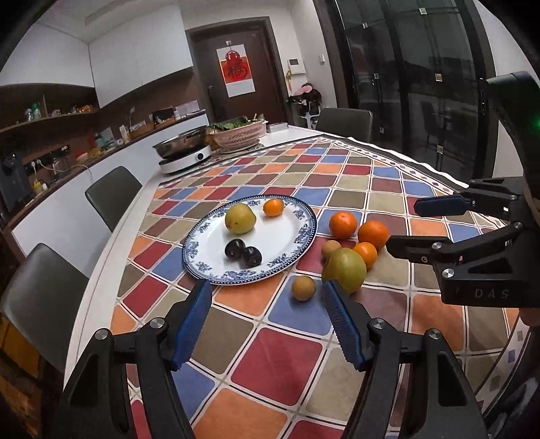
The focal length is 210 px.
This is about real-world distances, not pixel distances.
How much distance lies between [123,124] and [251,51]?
67.26 inches

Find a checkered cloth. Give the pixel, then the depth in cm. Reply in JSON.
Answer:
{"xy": [290, 365], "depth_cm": 16.1}

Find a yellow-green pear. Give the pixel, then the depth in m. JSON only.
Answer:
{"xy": [240, 218], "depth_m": 0.316}

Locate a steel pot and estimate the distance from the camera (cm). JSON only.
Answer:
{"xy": [183, 150], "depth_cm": 78.0}

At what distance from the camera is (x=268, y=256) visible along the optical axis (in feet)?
0.93

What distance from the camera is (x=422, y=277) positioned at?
194 mm

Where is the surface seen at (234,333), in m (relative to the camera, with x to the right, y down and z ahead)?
(-0.036, 0.111, 0.201)

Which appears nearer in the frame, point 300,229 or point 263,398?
point 263,398

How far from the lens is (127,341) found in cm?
6.0

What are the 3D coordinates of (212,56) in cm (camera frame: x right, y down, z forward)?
(-64.4, -201.5, 172.5)

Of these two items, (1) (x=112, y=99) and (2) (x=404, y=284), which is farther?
(1) (x=112, y=99)

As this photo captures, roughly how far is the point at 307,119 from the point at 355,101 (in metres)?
0.58

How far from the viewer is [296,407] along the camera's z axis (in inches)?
4.96

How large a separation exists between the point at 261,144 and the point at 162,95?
66.36 inches

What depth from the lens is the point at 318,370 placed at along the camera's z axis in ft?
0.50

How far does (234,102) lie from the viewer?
211.2 cm

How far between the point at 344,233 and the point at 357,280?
0.09 meters

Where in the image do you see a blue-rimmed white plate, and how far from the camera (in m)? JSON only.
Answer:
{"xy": [297, 233], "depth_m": 0.302}

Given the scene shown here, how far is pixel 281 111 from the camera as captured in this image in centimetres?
228.4

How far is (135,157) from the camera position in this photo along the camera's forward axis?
1.65 m

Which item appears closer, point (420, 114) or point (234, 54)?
point (420, 114)
